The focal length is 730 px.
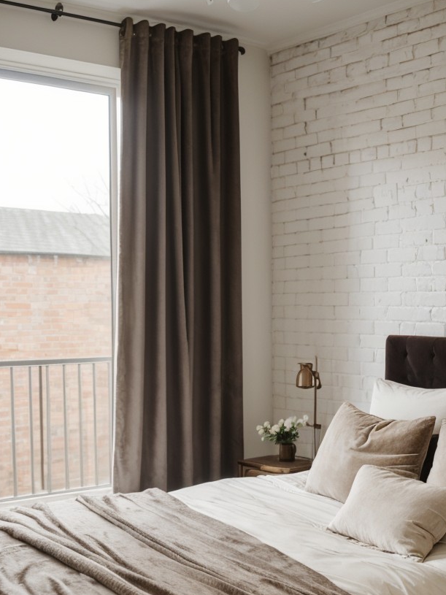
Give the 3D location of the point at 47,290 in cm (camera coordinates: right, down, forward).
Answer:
(-105, -4, 437)

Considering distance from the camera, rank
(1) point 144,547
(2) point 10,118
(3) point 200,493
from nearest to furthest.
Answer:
(1) point 144,547 → (3) point 200,493 → (2) point 10,118

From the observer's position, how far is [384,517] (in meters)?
2.51

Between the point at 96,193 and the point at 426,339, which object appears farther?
the point at 96,193

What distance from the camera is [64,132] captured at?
4305 mm

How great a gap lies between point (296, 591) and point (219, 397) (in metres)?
2.29

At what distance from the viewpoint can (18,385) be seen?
15.2ft

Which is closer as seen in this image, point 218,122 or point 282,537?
point 282,537

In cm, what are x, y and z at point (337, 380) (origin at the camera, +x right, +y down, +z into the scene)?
(68, 49, 427)

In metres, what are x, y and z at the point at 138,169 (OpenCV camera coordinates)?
(-0.47, -0.71, 4.07)

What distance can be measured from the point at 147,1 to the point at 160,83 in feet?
1.40

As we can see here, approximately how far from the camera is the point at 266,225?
474cm

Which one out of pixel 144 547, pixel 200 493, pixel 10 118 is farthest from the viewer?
pixel 10 118

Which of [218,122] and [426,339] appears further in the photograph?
[218,122]

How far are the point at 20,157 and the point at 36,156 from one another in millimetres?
97

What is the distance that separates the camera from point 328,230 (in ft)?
14.3

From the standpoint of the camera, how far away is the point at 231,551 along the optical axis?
2388 millimetres

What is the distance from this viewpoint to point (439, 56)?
146 inches

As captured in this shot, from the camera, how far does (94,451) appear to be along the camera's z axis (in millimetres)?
4838

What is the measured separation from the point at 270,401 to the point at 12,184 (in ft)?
6.86

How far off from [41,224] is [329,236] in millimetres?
1701

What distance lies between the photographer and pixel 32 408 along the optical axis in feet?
15.5

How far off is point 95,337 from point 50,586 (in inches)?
97.4
